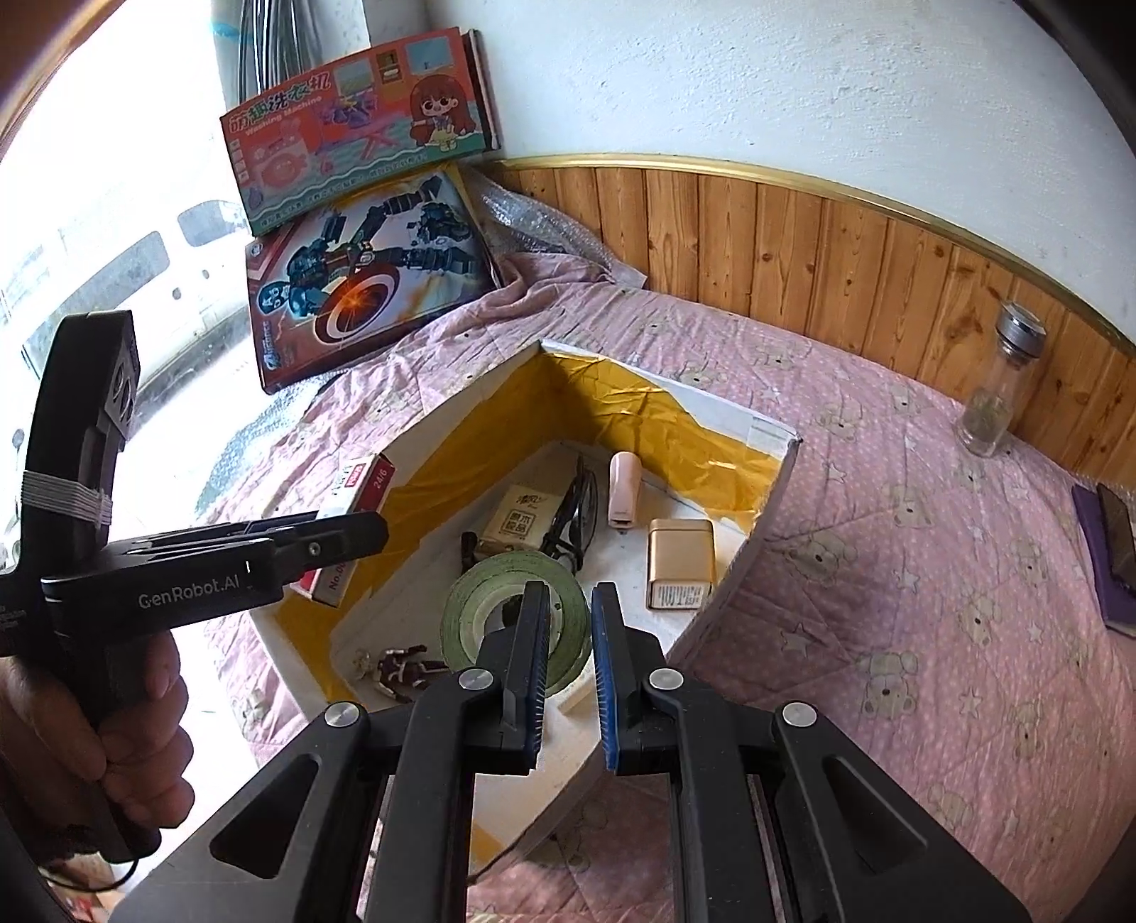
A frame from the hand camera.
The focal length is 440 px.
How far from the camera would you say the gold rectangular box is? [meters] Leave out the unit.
0.281
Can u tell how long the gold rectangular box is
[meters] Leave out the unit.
0.065
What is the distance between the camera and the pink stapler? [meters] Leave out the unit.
0.345
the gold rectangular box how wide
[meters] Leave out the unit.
0.046
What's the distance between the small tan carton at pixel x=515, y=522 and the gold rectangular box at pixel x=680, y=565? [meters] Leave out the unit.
0.134
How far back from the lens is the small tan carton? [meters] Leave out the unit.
0.344
